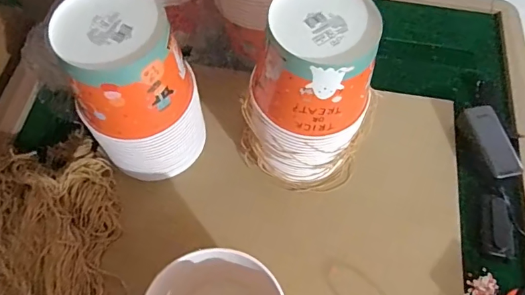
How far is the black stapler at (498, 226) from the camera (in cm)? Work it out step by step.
Edge pixels: (495, 195), (498, 257)
Actual size ≈ 9.8 cm
Apparent size = √((498 - 495)² + (257 - 195)²) = 62 px
Focal length ≈ 440 px
Depth = focal length · actual size / apparent size = 440 · 9.8 / 62 = 69.5 cm
